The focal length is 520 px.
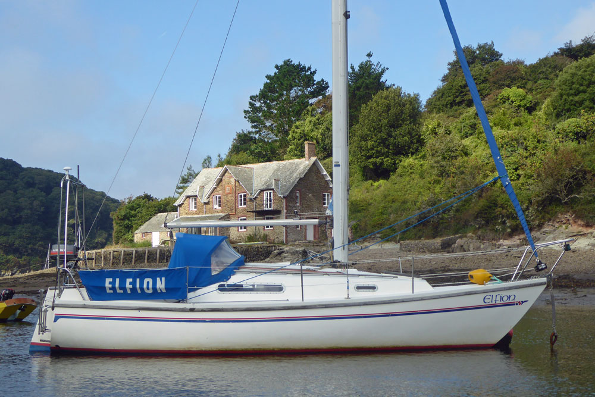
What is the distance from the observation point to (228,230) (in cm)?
4706

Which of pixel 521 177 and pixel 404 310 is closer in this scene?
pixel 404 310

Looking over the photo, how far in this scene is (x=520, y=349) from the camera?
11.1 metres

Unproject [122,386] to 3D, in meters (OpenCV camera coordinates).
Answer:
(-3.11, 3.34, 9.18)

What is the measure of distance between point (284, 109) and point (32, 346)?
51.8 m

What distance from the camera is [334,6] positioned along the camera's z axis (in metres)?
12.3

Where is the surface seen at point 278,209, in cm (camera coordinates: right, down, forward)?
(-157, 92, 4203)

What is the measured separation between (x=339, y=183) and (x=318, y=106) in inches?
2061

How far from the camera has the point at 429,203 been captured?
113 ft

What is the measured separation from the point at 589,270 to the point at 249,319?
16928 mm

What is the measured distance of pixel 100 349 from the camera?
1114 centimetres

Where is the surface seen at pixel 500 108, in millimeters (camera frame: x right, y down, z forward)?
(15306, -6813, 38938)

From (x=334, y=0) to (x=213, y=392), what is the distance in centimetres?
904

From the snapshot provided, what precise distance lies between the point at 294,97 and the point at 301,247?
29.4 meters

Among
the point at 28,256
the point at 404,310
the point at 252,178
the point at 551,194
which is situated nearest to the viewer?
the point at 404,310

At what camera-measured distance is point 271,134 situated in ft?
213

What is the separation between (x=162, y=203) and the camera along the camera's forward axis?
67.6 metres

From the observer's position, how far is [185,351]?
431 inches

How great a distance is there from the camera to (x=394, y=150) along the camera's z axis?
45.0m

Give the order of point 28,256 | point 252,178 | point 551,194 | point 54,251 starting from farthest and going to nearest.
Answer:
point 28,256 > point 252,178 > point 551,194 > point 54,251

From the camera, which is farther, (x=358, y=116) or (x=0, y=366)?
(x=358, y=116)

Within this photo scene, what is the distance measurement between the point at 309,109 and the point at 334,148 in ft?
158
